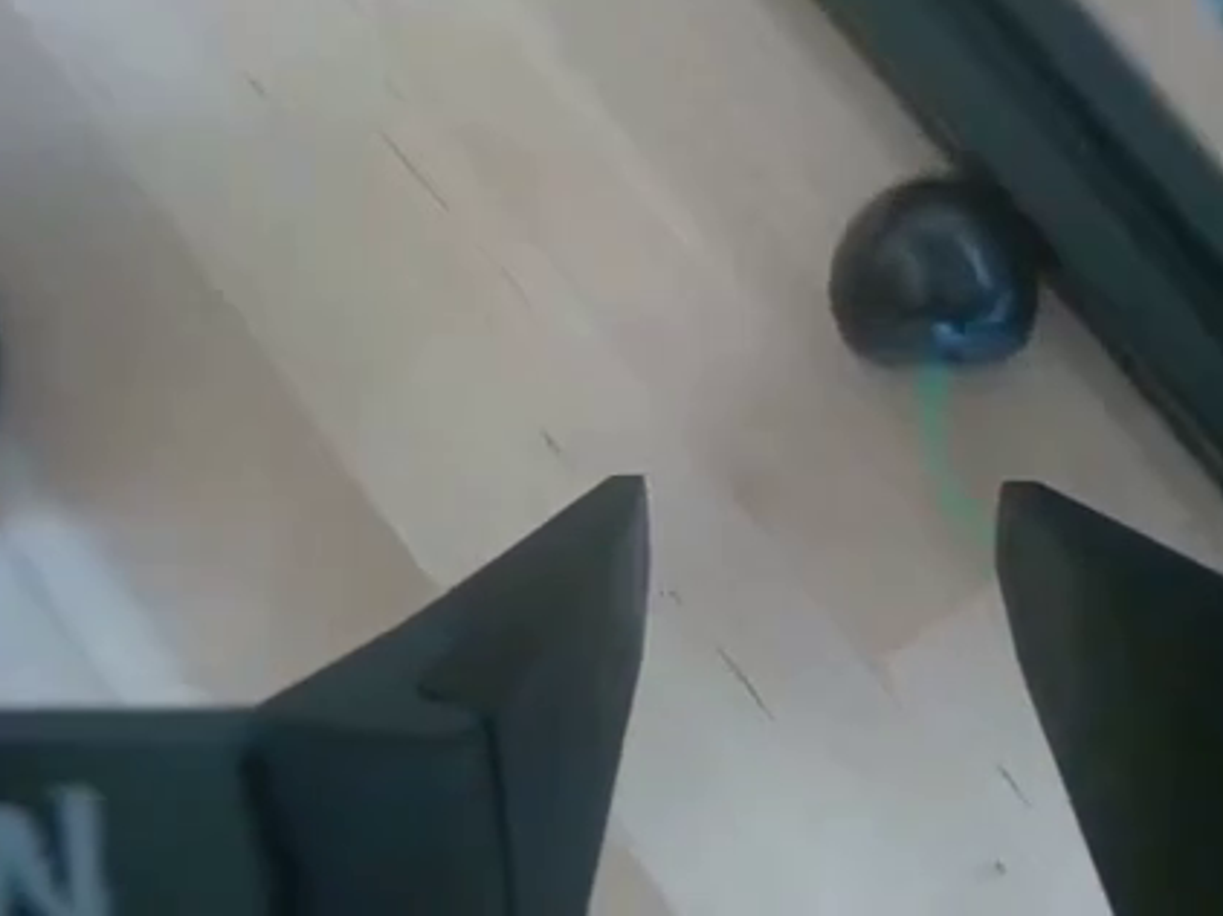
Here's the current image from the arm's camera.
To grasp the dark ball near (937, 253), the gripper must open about 2.4 centimetres.
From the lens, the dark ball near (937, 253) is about 11.3 centimetres away.
